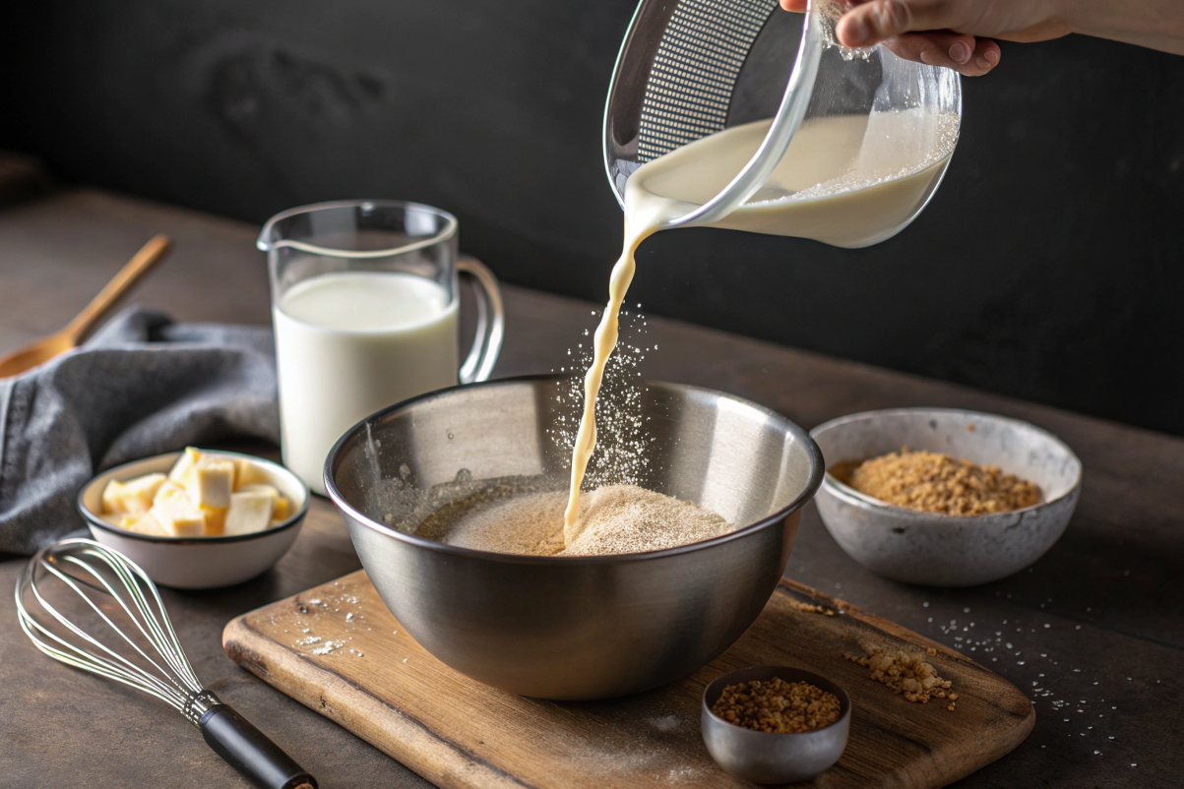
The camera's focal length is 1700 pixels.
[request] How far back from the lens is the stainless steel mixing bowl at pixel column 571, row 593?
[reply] Around 30.0 inches.
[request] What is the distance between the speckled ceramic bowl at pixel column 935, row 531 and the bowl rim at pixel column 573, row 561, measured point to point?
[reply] Around 10.4 inches.
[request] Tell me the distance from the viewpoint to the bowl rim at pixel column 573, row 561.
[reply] Around 29.6 inches.
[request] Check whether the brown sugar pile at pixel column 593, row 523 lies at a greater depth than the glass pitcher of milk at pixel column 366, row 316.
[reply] Nope.
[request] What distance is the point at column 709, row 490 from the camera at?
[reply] Around 37.2 inches.
